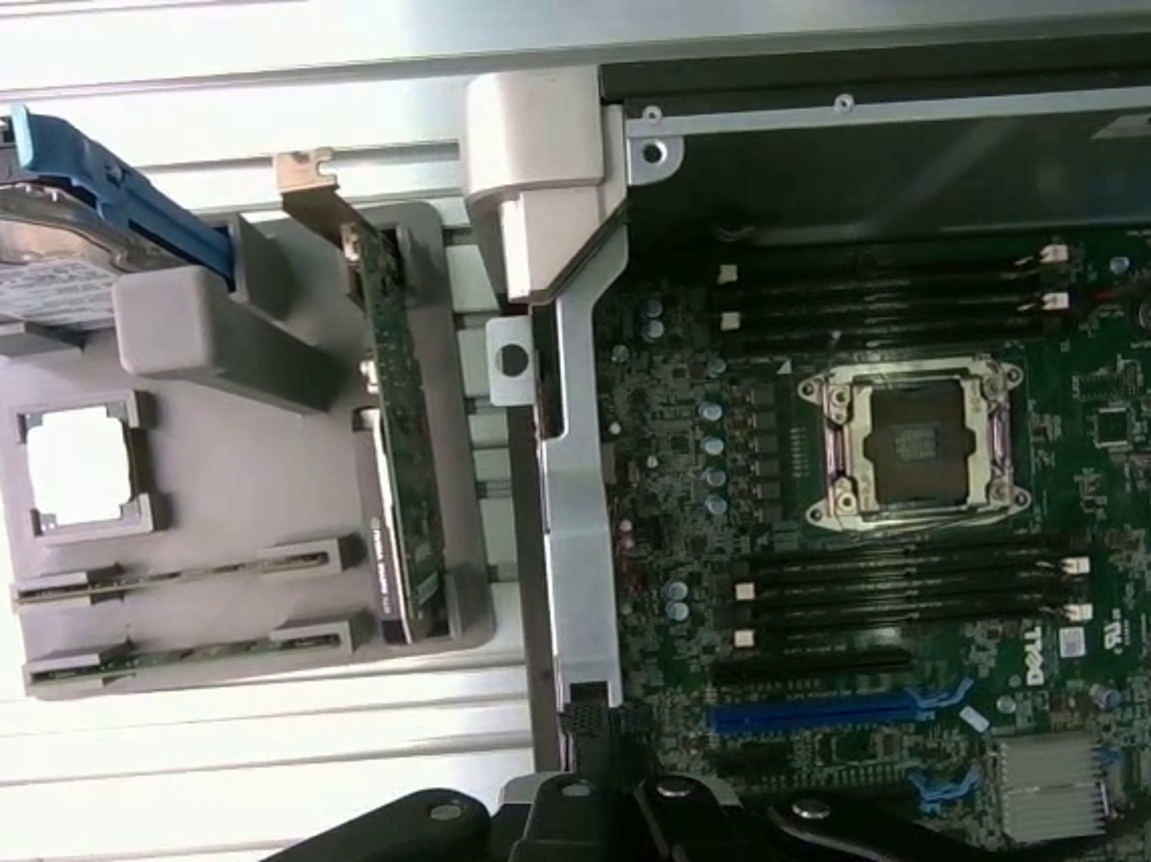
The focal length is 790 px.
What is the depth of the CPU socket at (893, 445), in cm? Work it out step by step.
Actual span ≈ 8.4 cm
Edge pixels: (824, 450), (1008, 438)
Span in pixels = √((1008 - 824)² + (450 - 438)²) = 184 px
Distance = focal length · actual span / span in pixels = 790 · 8.4 / 184 = 36.1 cm
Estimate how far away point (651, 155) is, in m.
0.207
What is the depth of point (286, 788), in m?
0.373
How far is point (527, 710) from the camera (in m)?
0.372
